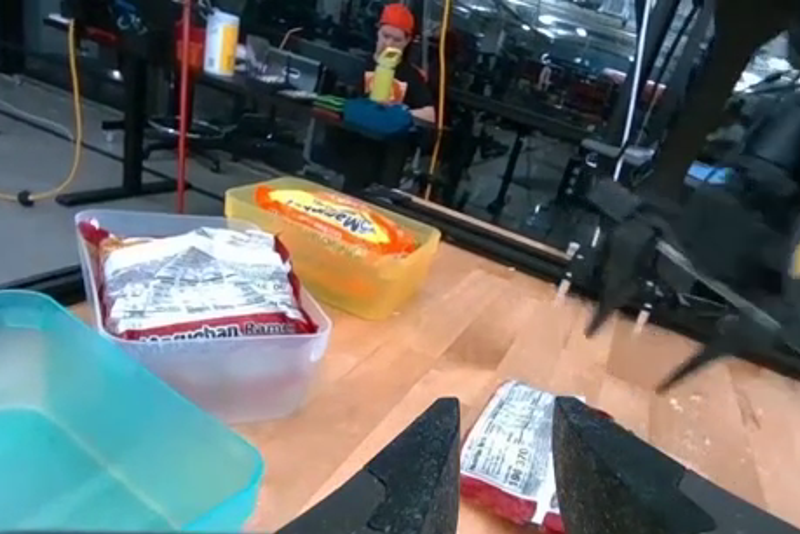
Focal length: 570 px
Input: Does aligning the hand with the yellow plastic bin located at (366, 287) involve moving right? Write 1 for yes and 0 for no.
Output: 0
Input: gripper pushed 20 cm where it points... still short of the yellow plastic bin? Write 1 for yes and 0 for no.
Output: 1
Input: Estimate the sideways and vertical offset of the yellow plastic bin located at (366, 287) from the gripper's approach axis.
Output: left 8.6 cm, down 8.8 cm
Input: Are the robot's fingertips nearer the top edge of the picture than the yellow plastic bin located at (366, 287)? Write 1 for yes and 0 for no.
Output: 0
